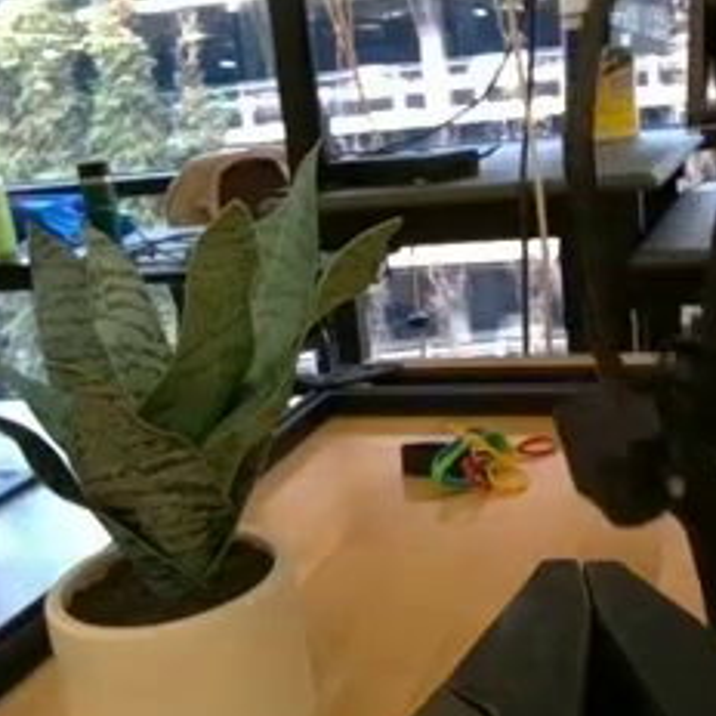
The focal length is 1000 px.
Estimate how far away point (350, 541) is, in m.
0.595
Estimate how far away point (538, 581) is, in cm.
9.7
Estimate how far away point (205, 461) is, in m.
0.360
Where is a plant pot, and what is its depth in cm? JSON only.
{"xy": [189, 692], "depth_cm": 37.3}
